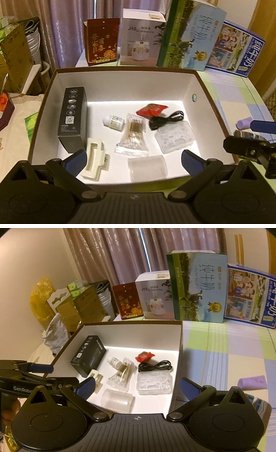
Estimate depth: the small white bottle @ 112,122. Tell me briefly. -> Around 342 mm.
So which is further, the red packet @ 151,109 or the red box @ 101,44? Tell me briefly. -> I'd go with the red box.
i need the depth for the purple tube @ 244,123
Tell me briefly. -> That's 385 mm.
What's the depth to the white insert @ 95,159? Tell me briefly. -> It's about 279 mm away.
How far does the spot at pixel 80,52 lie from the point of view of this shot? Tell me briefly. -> Close to 1416 mm.
